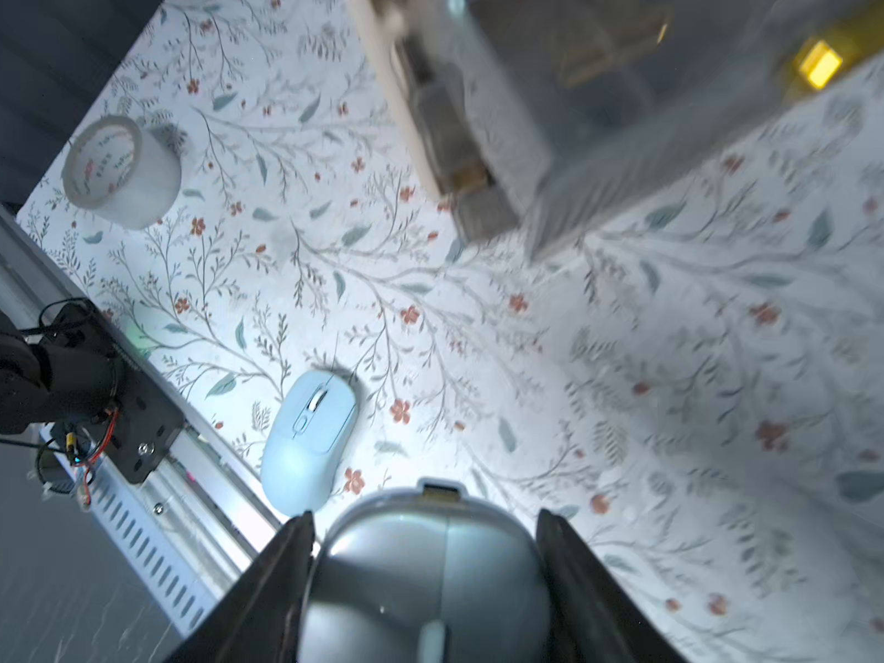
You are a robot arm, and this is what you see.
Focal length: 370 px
In a pixel editor, which arrow, left or right, would you hold to drag a marker placed on the pale blue mouse over to the tape roll? left
Starting a slow upward pan at the bottom of the picture, which would a viewer see before the other: the pale blue mouse or the tape roll? the pale blue mouse
Starting your eye at the pale blue mouse in the image and moving it to the tape roll, does your gaze move left or right? left
